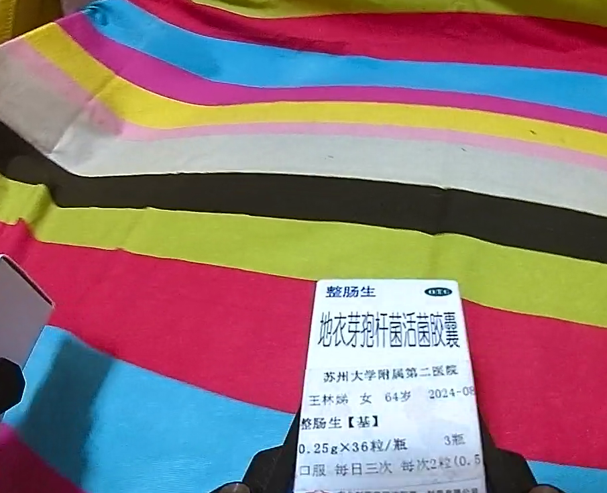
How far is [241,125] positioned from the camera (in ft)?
1.187

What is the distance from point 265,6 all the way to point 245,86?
0.119 meters

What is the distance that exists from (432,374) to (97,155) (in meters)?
0.404

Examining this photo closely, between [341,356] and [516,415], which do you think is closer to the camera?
[341,356]

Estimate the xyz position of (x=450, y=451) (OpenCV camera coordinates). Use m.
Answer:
(0.030, 0.043, 0.075)

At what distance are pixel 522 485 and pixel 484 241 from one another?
14.8 centimetres

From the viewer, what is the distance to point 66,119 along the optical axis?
375 millimetres

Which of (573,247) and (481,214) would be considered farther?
(481,214)

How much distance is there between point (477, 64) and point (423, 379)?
0.400 m

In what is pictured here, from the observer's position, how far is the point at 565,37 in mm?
327

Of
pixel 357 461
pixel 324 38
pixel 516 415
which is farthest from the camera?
pixel 324 38

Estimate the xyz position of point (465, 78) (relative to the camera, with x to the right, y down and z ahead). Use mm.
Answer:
(153, -175, 370)

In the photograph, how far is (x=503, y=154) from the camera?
25.8 cm

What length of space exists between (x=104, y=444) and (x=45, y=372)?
0.070 m

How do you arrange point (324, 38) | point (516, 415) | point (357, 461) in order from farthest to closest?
point (324, 38), point (516, 415), point (357, 461)

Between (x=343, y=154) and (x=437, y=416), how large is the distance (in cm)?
22.9

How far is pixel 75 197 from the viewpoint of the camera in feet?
1.114

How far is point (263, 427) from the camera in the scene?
5.77 inches

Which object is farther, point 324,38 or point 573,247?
point 324,38

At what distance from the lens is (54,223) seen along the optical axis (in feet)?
1.031

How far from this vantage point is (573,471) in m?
0.105

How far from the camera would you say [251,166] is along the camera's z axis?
0.977 feet

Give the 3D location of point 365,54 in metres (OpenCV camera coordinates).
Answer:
(0.060, -0.216, 0.424)
